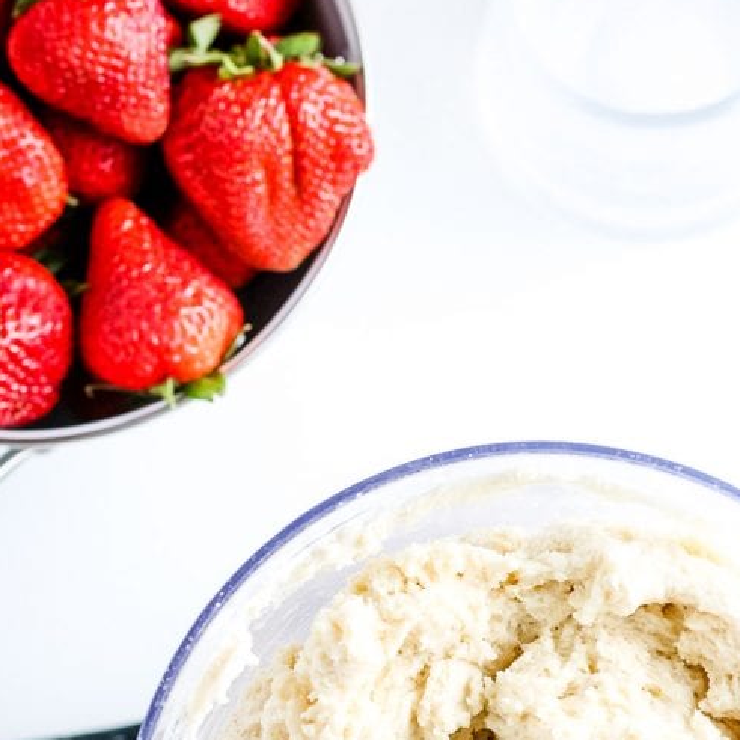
Does the strawberry @ (266, 145) fit in 3.9 centimetres of space side to side?
nope

How much does the strawberry stem @ (252, 53) measure along its longest side?
I'd put the strawberry stem @ (252, 53) at 4.6 centimetres.

Using depth, how far is the strawberry stem @ (252, 53) from the strawberry @ (266, 145)?
Best guess: 2.6 centimetres.

